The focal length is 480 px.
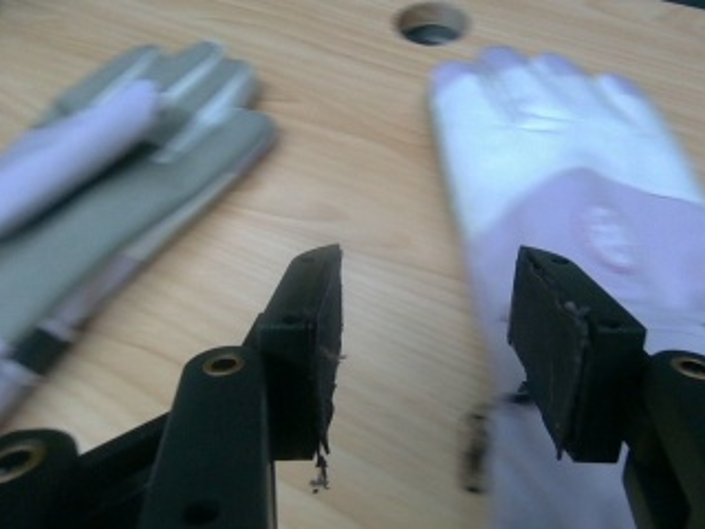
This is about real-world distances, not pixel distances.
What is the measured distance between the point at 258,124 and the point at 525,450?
0.195 metres

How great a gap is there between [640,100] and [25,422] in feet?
0.993

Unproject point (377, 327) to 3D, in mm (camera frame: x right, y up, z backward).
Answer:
(11, -27, -204)

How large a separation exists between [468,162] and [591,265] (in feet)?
0.232

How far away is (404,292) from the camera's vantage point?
0.212m

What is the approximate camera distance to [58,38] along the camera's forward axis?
13.26 inches

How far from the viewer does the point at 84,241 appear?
0.678 ft

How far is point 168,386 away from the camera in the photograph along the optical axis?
199 mm

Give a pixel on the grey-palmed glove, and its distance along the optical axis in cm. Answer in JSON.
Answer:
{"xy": [80, 208], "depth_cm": 21.6}

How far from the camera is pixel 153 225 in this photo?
22.0 cm

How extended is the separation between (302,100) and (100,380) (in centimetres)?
18.1

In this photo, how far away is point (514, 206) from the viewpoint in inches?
7.40

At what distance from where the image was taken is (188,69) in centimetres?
27.3

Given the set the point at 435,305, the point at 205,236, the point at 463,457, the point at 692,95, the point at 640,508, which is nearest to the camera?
the point at 640,508

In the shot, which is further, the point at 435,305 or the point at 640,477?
the point at 435,305

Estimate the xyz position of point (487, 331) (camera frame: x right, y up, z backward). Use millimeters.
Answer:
(51, -25, -175)

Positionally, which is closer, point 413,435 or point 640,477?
point 640,477

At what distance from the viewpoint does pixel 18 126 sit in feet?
0.959
